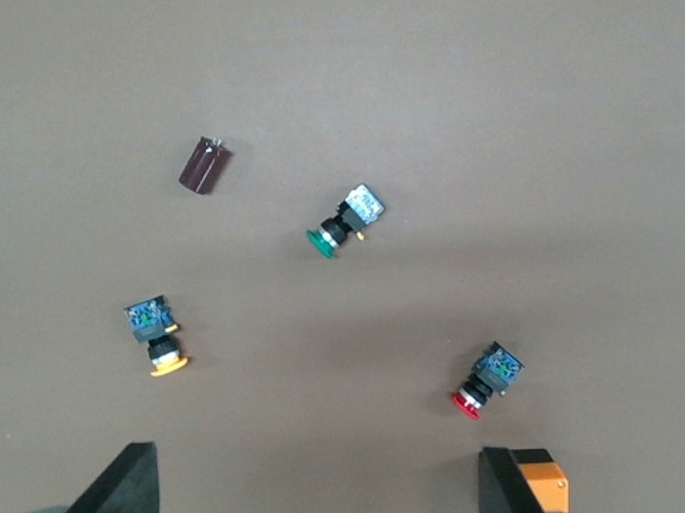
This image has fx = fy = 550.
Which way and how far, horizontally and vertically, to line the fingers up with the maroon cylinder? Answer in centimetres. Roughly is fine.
13 centimetres left, then 11 centimetres up
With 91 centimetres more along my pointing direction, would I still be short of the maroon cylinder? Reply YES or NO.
NO
